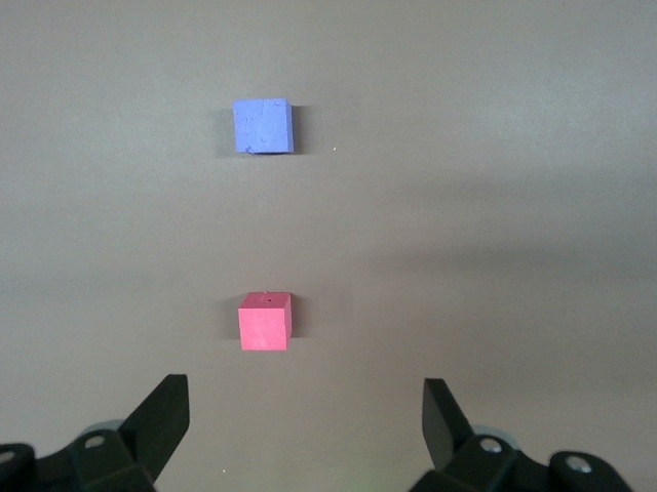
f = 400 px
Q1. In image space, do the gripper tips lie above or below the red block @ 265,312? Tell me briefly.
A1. The gripper tips appear below the red block @ 265,312 in the camera image.

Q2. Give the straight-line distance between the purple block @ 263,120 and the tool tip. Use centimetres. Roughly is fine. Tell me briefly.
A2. roughly 36 centimeters

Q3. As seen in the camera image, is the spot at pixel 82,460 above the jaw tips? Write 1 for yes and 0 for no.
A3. 0.

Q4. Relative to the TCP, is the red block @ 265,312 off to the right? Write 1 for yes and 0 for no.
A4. 0

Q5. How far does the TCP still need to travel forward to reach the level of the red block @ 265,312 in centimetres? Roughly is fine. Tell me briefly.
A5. Close to 34 centimeters.

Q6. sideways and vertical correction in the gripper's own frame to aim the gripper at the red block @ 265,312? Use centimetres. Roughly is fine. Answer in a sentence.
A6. Shift 7 centimeters to the left and 5 centimeters down.

